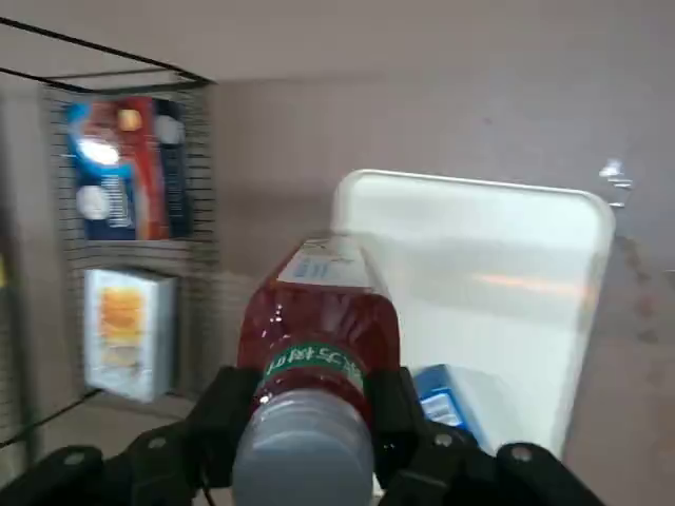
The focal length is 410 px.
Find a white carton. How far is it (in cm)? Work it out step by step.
Location: (130, 333)
Endpoints: (83, 335), (173, 337)
Span in pixels = √((173 - 83)² + (337 - 335)²) = 90 px
Physical span ≈ 11.5 cm
Depth = focal length × physical span / span in pixels = 410 × 11.5 / 90 = 52.4 cm
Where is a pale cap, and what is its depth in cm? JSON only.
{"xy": [304, 453], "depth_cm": 9.6}
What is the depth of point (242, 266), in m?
0.496
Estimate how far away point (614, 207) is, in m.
0.378
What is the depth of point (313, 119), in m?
0.443
